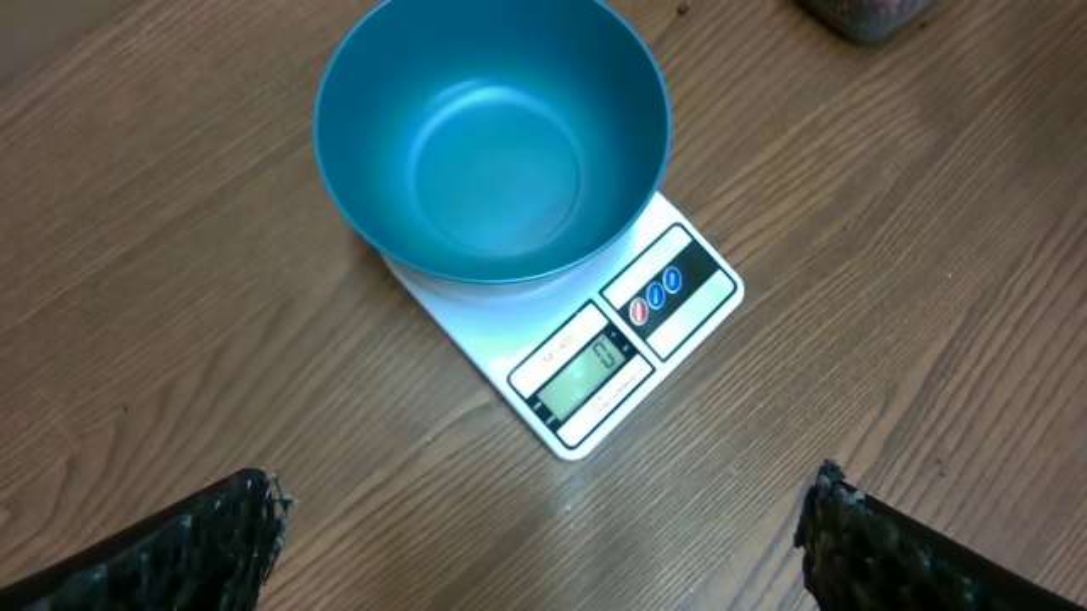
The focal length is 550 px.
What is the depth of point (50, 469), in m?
0.302
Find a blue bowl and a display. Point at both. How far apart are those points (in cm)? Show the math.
Blue bowl: pixel (493, 121), depth ≈ 32.3 cm
Display: pixel (602, 357), depth ≈ 31.3 cm
Difference in the image plane ≈ 15.1 cm
Depth difference = 32.3 - 31.3 = 1.0 cm
Total distance = sqrt(difference in the image plane^2 + depth difference^2) = sqrt(15.1^2 + 1.0^2) = 15.1 cm
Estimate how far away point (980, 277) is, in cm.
35.5
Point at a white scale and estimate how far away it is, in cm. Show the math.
Pixel: (574, 338)
Edge pixels: (479, 365), (666, 200)
Size in the image = sqrt((666 - 479)^2 + (365 - 200)^2) = 249 px
Actual size ≈ 15.0 cm
Depth = focal length * actual size / size in the image = 550 * 15.0 / 249 = 33.1 cm
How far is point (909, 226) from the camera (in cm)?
36.3
